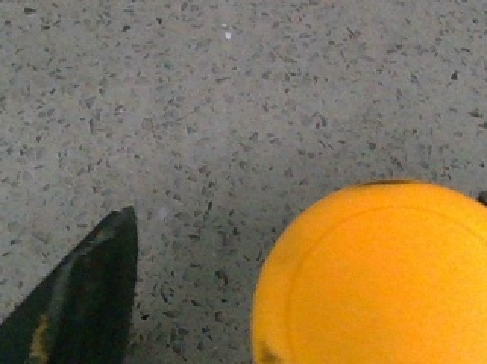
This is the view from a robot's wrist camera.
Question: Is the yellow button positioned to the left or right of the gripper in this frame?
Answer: right

